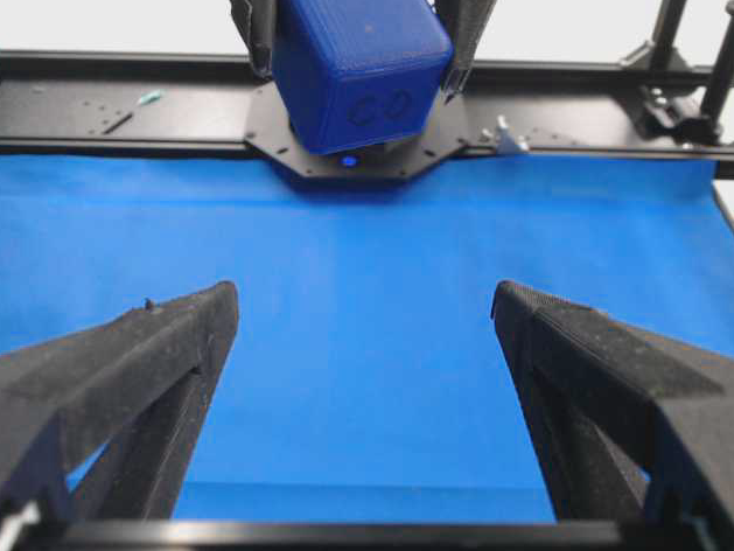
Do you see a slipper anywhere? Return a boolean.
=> False
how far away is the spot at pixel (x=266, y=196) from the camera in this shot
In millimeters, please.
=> 618
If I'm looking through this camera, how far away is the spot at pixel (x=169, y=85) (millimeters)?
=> 761
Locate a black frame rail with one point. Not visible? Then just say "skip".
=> (x=110, y=106)
